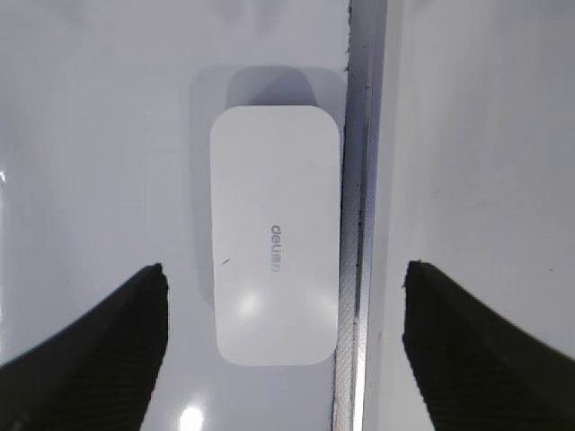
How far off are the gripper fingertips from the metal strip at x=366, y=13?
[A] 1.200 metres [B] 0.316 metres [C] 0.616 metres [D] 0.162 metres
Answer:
D
